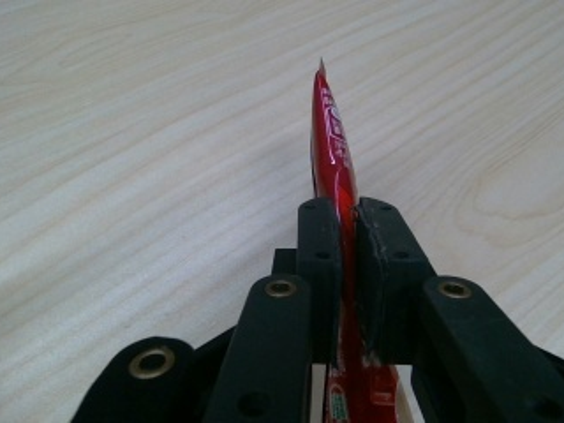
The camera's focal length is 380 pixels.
- What is the depth value of the point at (344,37)? Tell me briefly.
- About 203 mm from the camera.
- What distance separates the thin red packet at (335,143) from the camera? Answer in a sentence.
- That's 109 mm.
- Find the real distance, not the image one, between the point at (286,97) and the bare wooden table at (117,133). Answer in a sentence.
- That's roughly 77 mm.
- Which is farther away in this picture, the bare wooden table at (117,133) or the point at (492,286)? Answer in a sentence.
- The bare wooden table at (117,133) is farther.
- What is the depth value of the point at (99,268)? Tell me briefly.
- Roughly 141 mm.
